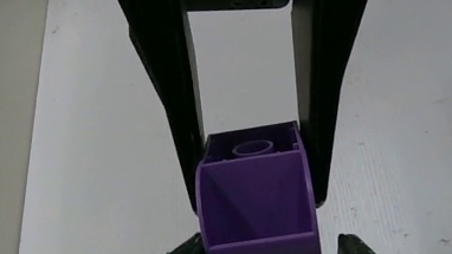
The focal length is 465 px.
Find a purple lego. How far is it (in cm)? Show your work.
Location: (258, 204)
Opposite edges: (197, 210), (313, 193)
Apparent size = √((313 − 197)² + (210 − 193)²) = 117 px
Real size ≈ 3.4 cm
Distance = focal length × real size / apparent size = 465 × 3.4 / 117 = 13.5 cm
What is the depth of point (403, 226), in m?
0.427
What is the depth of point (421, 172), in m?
0.438
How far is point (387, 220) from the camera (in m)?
0.434
